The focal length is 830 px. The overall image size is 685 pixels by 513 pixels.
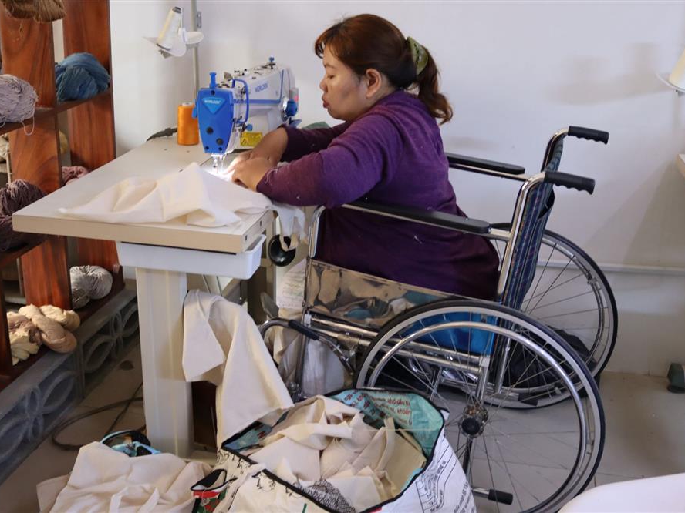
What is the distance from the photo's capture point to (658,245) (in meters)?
2.50

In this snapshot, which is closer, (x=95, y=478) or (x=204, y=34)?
(x=95, y=478)

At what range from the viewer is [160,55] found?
8.41ft

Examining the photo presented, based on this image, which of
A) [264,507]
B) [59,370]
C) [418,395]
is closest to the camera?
[264,507]

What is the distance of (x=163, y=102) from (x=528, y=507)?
5.29ft

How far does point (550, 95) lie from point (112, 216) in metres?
1.37

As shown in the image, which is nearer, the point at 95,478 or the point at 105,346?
the point at 95,478

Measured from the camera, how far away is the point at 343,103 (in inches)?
76.7

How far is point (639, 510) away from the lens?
1.21 meters

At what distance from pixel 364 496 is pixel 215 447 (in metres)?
0.48

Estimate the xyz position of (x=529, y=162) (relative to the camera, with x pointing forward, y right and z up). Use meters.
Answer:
(2.48, 0.56, 0.28)

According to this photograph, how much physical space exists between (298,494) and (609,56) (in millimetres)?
1536

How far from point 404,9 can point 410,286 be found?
97 cm

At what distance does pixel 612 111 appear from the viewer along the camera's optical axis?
2403mm

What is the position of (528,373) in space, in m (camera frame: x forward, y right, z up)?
(2.38, 0.54, -0.34)

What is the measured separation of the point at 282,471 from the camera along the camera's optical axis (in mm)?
1718

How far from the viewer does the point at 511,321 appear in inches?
69.3

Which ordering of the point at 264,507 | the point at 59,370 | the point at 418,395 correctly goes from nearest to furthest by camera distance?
the point at 264,507, the point at 418,395, the point at 59,370

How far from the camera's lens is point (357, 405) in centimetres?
192

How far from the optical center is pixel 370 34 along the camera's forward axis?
1.87 metres

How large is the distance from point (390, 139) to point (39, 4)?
2.85 feet

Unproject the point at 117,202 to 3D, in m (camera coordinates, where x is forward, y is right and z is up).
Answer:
(1.69, -0.46, 0.11)

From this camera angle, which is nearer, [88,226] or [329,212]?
[88,226]
